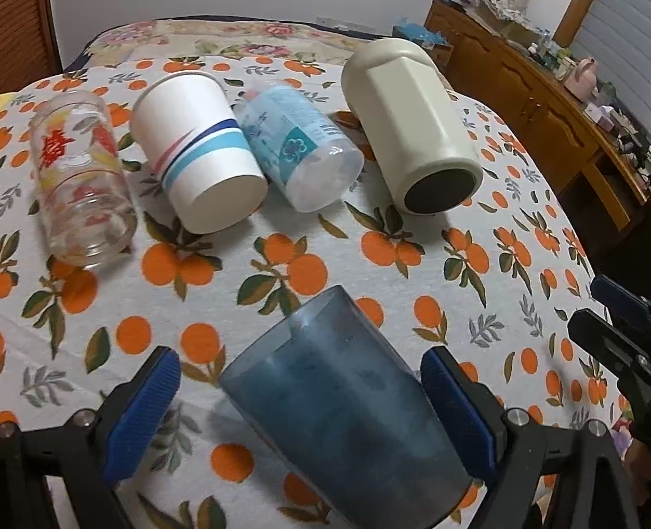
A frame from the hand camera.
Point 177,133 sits 5.7 inches from the camera.
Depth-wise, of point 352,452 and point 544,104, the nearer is point 352,452.
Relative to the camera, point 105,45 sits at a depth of 27.6 inches.
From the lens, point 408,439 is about 3.8 inches away.
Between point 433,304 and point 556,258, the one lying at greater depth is point 556,258.
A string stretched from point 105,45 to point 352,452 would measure 49.9 inches.
